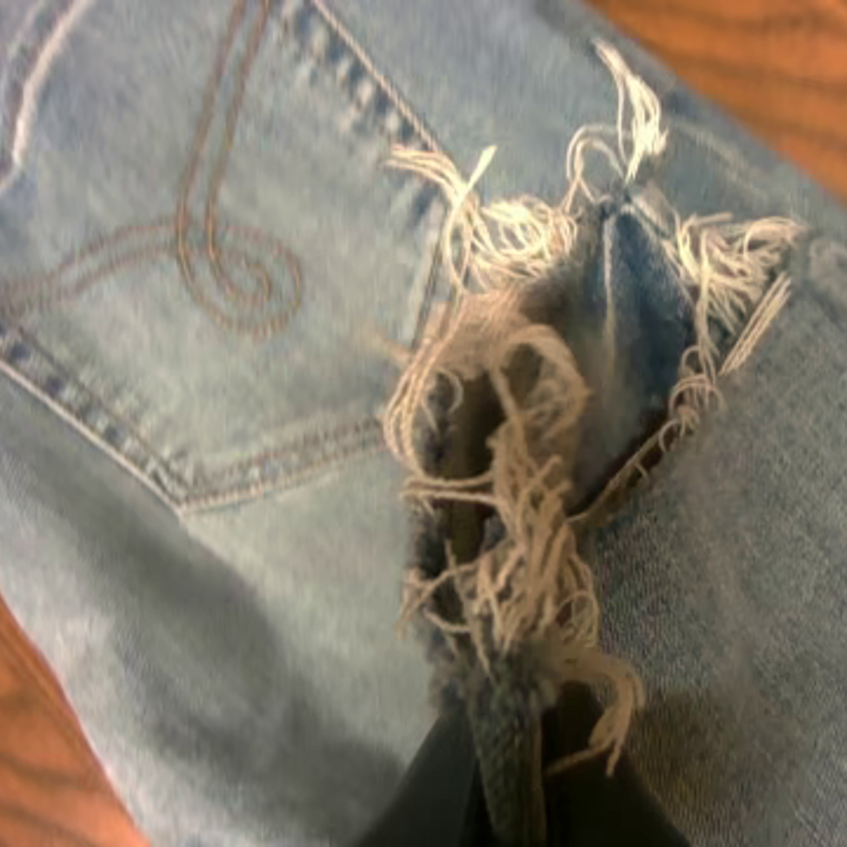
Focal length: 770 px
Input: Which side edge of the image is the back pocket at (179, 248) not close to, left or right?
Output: right
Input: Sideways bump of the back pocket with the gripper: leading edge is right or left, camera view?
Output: left
